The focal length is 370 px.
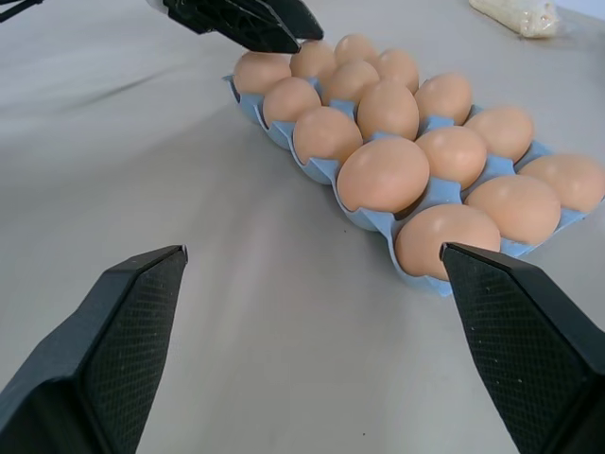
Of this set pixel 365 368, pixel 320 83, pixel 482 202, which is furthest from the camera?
pixel 320 83

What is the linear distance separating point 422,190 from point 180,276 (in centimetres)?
14.5

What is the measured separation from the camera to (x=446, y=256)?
0.335 ft

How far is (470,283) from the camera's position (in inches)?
3.50

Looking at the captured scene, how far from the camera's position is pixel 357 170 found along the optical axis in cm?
20.2

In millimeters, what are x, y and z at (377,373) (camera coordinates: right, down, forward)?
(35, 64, 162)

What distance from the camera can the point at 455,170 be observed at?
8.43 inches

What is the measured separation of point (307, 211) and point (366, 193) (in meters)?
0.05

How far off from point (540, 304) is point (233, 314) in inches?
5.52

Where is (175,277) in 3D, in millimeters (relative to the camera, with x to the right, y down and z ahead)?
(-31, 13, 96)

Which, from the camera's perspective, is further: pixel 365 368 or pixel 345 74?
pixel 345 74

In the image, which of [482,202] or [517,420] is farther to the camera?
[482,202]

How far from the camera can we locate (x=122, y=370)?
0.07 m

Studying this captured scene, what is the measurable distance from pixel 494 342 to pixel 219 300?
0.14 meters

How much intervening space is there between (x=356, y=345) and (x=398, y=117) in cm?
15.1

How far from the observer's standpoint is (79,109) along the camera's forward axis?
309mm

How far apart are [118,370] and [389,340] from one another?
13.5cm

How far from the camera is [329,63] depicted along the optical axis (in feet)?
0.85

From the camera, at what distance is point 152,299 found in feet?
0.26

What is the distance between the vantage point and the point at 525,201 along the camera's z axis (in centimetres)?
19.3

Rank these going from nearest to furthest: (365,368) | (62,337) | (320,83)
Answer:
(62,337) → (365,368) → (320,83)

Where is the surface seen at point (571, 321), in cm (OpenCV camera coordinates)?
(4.7, 1.6, 6.3)

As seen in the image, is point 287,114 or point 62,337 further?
point 287,114
